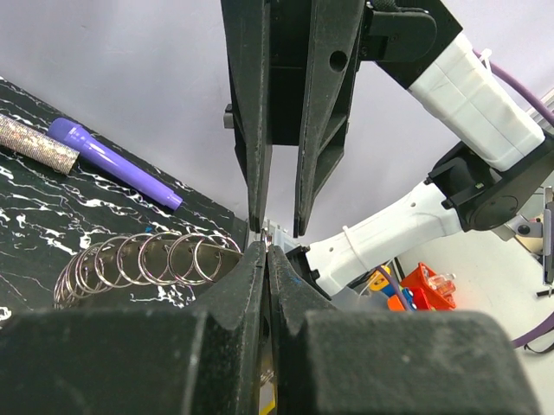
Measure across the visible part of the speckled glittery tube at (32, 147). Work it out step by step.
Physical size ≈ 3.7 cm
Edges: (29, 156), (40, 133)
Apparent size = √((40 - 29)² + (156 - 133)²) = 25 px
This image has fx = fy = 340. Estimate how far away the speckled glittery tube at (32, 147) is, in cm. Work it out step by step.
Depth = focal length · physical size / apparent size = 340 · 3.7 / 25 = 50.3 cm
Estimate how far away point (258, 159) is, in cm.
15.5
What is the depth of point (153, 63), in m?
0.59
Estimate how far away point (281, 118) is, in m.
0.20
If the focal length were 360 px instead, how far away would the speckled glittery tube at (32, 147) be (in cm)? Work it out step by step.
Depth = focal length · physical size / apparent size = 360 · 3.7 / 25 = 53.3 cm
